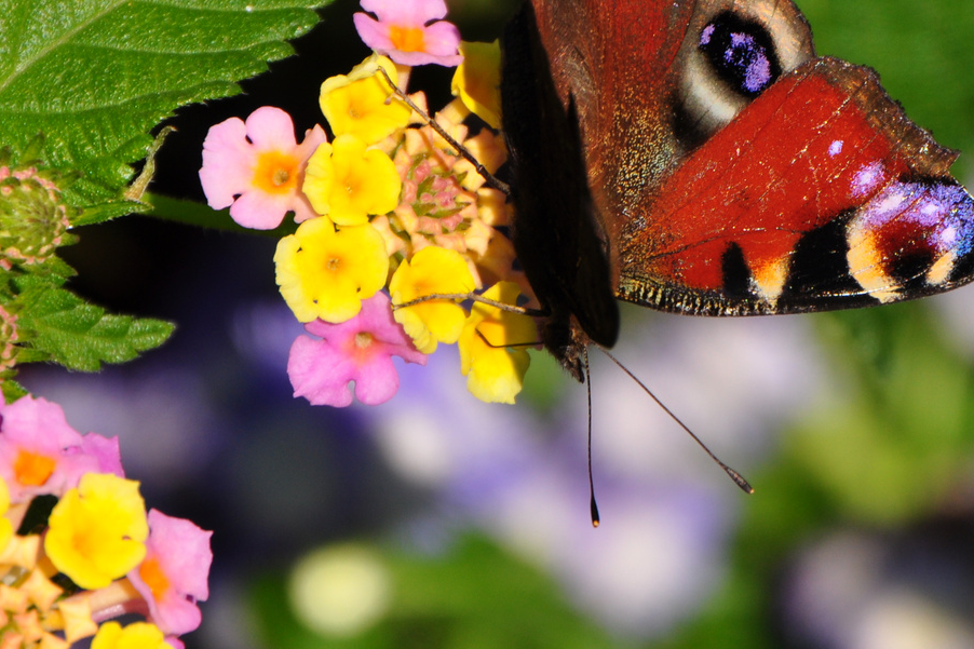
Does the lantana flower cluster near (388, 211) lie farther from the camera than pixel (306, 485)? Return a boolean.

false

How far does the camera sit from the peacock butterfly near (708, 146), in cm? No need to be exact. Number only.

14

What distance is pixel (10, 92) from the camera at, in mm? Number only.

128

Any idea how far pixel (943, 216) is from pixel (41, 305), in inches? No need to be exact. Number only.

2

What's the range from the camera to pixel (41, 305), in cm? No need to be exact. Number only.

13

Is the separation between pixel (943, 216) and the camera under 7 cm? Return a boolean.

false

